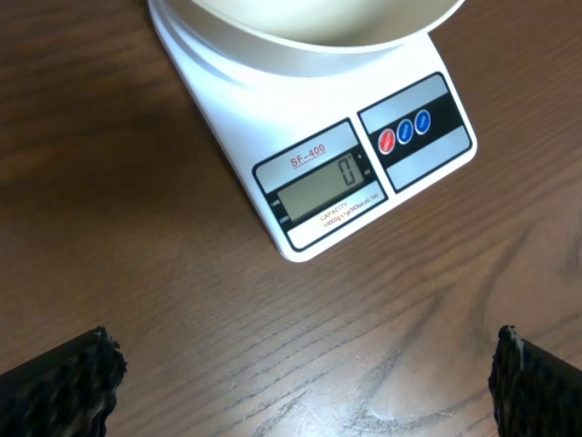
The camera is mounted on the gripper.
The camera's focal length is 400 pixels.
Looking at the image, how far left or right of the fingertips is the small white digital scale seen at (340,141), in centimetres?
right: 2

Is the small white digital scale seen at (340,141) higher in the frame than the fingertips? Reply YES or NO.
YES

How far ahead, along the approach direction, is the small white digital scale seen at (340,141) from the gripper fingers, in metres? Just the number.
0.16

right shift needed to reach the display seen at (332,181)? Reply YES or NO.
YES

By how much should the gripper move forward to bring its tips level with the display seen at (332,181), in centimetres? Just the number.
15

